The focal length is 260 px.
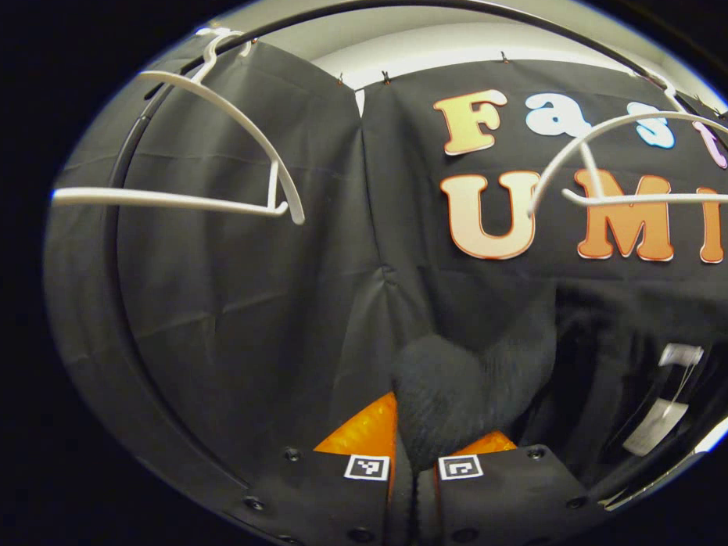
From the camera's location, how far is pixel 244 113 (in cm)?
48.4

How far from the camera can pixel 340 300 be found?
2.539 ft

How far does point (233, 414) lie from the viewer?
467 mm

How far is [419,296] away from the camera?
0.889 meters

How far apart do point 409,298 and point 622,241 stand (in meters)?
0.774

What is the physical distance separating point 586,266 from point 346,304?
0.770 meters

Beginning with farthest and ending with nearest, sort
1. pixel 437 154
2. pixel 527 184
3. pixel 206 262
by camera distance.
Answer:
pixel 437 154 > pixel 527 184 > pixel 206 262

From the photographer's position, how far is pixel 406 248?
879mm

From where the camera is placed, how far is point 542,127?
502 mm

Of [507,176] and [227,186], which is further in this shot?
[507,176]

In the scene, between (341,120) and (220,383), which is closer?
(220,383)

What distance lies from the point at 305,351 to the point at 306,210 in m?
0.442

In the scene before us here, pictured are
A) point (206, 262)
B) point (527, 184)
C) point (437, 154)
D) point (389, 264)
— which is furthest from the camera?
point (389, 264)

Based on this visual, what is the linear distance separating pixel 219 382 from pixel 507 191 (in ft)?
3.163

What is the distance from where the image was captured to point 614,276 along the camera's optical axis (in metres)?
0.464

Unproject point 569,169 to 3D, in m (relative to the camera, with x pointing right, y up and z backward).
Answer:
(0.586, 0.360, -0.489)

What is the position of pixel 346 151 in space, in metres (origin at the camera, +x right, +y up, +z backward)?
(-0.086, 0.498, -0.814)

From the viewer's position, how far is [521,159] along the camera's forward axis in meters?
0.571

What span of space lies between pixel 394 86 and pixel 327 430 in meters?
1.581

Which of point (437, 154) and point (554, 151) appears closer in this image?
point (554, 151)

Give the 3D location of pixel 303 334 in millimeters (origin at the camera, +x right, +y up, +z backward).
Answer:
(-173, -189, -658)

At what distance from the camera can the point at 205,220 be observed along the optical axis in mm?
448

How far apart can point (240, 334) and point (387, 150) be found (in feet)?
2.793
